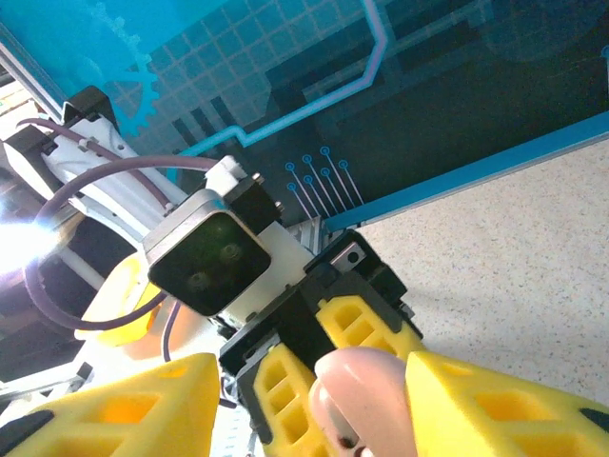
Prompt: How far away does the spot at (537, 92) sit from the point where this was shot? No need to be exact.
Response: 59 cm

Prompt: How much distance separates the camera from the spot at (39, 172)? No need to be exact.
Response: 30 cm

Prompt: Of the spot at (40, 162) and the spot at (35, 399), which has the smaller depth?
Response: the spot at (40, 162)

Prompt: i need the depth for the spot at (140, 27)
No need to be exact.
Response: 58 cm

